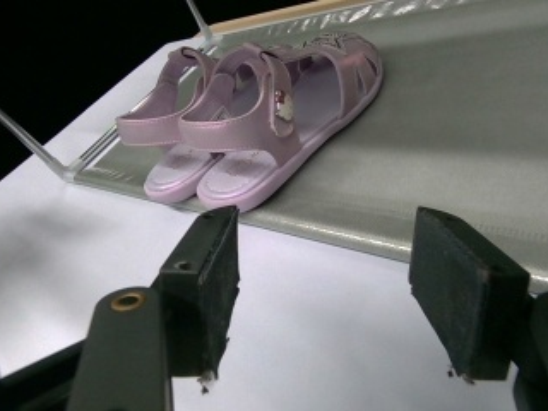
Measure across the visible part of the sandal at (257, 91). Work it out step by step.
True size ≈ 8.1 cm
Edges: (226, 57), (313, 151)
Size in the image = √((313 - 226)² + (151 - 57)²) = 128 px
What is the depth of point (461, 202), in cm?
17.3
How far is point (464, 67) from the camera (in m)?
0.240
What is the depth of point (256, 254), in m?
0.210
